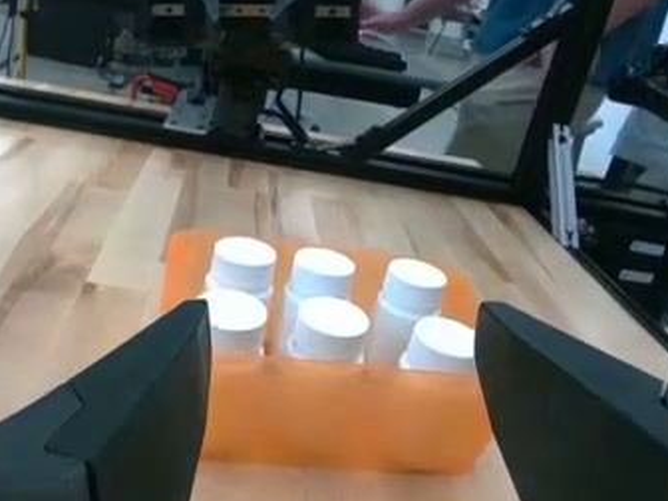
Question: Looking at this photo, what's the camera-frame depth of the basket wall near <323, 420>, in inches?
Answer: 12.7 inches

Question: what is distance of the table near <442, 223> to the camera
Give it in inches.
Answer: 28.1 inches

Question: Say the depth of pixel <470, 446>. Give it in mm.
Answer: 345 millimetres

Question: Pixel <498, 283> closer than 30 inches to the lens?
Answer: Yep

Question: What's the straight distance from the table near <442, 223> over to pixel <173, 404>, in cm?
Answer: 64.8 centimetres

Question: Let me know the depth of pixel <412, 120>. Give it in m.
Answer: 0.805 metres

